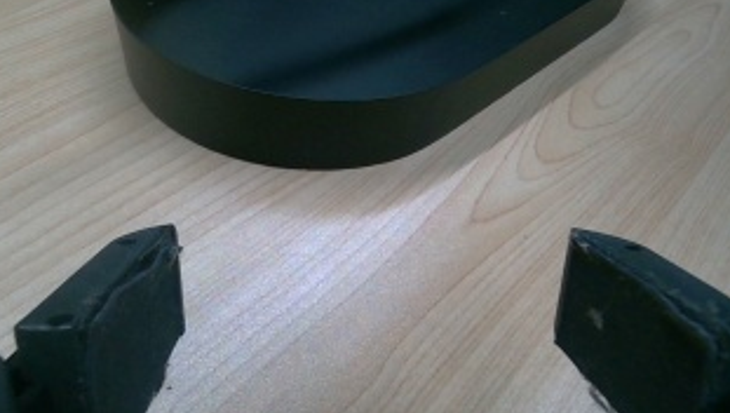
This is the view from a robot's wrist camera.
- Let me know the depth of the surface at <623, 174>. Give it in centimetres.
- 20.2 centimetres
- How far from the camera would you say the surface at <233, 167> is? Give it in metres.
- 0.174 metres
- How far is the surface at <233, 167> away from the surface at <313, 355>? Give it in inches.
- 2.9 inches
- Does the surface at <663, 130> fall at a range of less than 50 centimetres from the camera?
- Yes
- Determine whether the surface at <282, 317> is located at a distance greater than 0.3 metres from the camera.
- No
